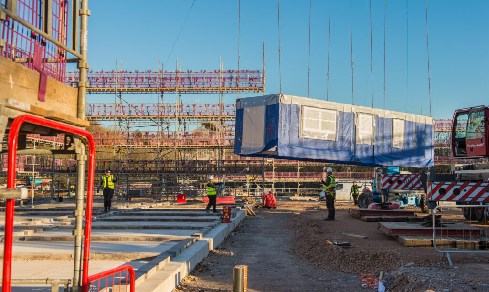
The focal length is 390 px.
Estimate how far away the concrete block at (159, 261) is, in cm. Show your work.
Edges: (147, 264), (170, 256)
True span ≈ 40.5 cm
Span in pixels = sqrt((170 - 147)^2 + (264 - 256)^2) = 24 px
Distance from the camera = focal length * true span / span in pixels = 390 * 40.5 / 24 = 658.1 cm
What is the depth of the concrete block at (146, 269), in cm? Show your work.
Edges: (136, 272), (157, 265)
True span ≈ 32.8 cm
Span in pixels = sqrt((157 - 136)^2 + (272 - 265)^2) = 22 px
Distance from the camera = focal length * true span / span in pixels = 390 * 32.8 / 22 = 581.5 cm
